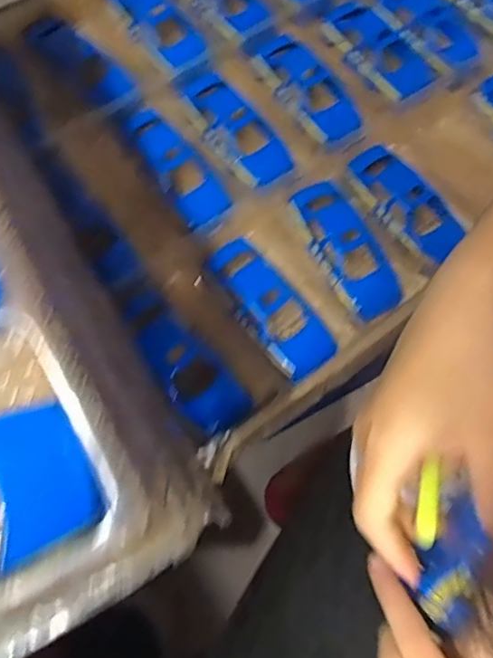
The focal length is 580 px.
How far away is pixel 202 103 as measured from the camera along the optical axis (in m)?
0.53

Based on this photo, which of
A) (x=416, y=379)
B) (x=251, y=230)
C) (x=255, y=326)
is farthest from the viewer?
(x=251, y=230)

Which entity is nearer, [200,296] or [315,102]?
[200,296]

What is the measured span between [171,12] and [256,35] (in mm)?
86

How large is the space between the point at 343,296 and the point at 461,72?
0.27m

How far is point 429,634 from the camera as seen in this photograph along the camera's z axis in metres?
0.26

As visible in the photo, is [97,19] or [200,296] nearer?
[200,296]

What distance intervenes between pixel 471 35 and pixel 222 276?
36.5 centimetres

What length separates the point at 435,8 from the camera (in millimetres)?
565

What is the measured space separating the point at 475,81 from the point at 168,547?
50.8 cm

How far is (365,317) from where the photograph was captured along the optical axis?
1.547 feet

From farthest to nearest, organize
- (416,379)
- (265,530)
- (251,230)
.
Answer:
(265,530)
(251,230)
(416,379)

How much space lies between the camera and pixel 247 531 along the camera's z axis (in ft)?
3.24

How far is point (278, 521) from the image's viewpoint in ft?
3.26

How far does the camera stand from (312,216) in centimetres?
49.2

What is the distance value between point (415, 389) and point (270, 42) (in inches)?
17.21

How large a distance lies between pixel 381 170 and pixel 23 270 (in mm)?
379

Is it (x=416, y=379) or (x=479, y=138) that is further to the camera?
(x=479, y=138)

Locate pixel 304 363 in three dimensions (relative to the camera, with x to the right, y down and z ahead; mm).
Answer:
(46, 27, 455)

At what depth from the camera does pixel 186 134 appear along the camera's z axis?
52.3 centimetres

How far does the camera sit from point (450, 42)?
0.56 meters

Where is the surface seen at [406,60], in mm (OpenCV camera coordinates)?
(161, -269, 560)

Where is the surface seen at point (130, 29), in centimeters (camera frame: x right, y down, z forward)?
(-11.2, -29.3, 55.8)
